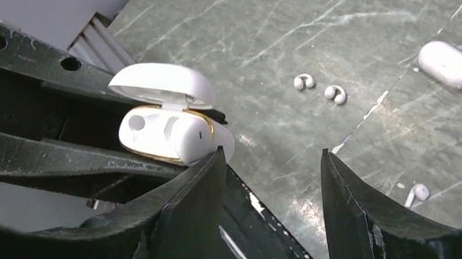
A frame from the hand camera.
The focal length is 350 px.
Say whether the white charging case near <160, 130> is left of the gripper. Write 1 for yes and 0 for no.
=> 1
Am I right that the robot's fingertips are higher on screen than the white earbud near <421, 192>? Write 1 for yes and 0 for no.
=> 1
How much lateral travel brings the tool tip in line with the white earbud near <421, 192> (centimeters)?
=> right by 15.6 centimeters
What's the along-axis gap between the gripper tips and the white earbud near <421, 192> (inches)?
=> 3.9 inches
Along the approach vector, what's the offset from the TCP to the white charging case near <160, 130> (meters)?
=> 0.011 meters
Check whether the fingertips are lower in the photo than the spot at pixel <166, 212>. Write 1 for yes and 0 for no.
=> 0
